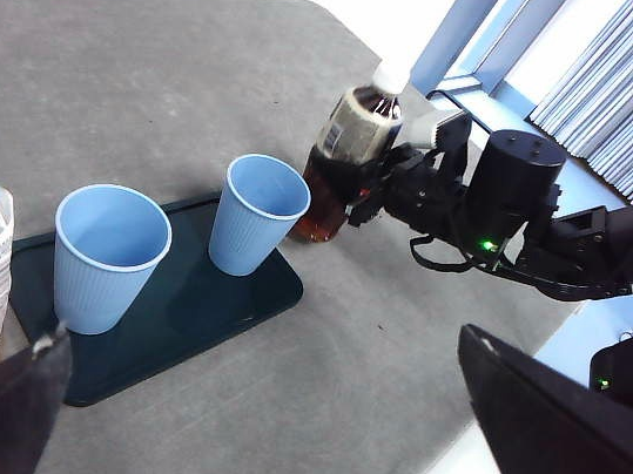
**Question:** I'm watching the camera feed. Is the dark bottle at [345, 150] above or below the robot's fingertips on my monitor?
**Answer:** above

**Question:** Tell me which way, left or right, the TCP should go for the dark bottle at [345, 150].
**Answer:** right

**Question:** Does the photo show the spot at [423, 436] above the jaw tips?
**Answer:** no

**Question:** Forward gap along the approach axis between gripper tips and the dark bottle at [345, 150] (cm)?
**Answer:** 39.6 cm

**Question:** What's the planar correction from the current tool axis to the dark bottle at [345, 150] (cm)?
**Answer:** 7.5 cm right, 5.0 cm down

